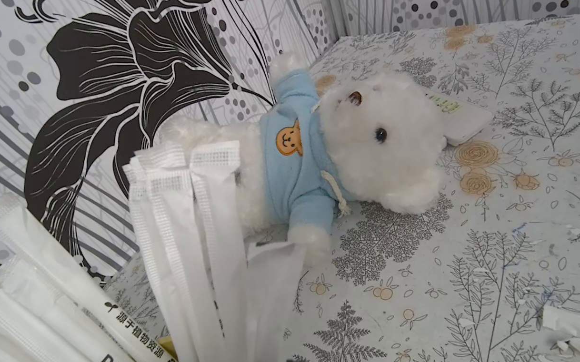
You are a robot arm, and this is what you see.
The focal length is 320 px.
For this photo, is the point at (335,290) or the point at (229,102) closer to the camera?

The point at (335,290).

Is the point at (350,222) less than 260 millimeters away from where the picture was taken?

No.

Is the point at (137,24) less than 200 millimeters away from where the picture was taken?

No.

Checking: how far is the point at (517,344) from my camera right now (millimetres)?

235 millimeters.

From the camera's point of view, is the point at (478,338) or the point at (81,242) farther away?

The point at (81,242).

